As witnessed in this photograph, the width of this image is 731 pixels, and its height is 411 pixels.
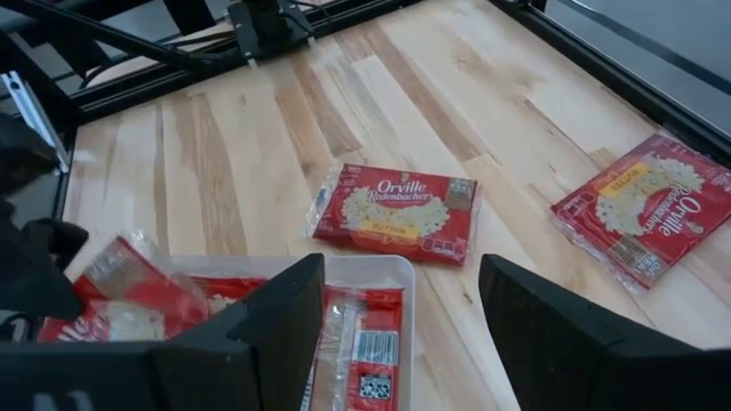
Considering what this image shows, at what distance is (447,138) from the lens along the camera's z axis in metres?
0.47

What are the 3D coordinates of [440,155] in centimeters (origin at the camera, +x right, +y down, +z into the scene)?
(8.4, -6.4, 45.2)

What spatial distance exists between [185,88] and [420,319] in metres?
0.56

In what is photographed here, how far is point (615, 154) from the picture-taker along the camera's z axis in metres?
0.41

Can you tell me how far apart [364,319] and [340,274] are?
0.178ft

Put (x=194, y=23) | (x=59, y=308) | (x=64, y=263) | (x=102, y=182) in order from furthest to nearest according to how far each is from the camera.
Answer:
(x=194, y=23), (x=102, y=182), (x=64, y=263), (x=59, y=308)

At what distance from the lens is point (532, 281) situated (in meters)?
0.09

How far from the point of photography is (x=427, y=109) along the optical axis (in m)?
0.51

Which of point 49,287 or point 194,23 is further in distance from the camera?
point 194,23

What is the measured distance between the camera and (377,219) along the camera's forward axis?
39.3 cm

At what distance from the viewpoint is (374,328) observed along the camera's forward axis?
0.32 metres

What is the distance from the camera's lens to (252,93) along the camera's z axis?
59.4 centimetres

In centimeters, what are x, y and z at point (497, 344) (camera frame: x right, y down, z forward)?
(3.2, 3.5, 9.5)

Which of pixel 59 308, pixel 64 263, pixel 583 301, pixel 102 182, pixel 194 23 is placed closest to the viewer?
pixel 583 301

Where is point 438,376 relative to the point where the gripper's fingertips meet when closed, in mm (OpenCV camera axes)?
(45, 120, 196)

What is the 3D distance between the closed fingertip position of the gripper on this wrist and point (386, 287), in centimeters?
24.9

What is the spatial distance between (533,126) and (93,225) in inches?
22.54

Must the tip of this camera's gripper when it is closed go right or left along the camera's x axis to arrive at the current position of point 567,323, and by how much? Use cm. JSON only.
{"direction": "right", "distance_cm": 2.5}

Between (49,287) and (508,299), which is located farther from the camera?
(49,287)

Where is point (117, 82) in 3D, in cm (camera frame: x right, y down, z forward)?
(-43.4, -21.6, 63.0)

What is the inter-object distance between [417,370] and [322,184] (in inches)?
9.39

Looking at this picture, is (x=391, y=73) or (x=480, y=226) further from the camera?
(x=391, y=73)

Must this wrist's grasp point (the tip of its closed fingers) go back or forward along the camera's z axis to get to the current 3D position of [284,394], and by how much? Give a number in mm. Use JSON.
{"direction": "back", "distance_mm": 37}

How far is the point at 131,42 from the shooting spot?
592 millimetres

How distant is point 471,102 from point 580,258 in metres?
0.25

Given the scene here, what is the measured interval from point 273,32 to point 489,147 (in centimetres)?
41.8

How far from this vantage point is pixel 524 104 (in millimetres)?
486
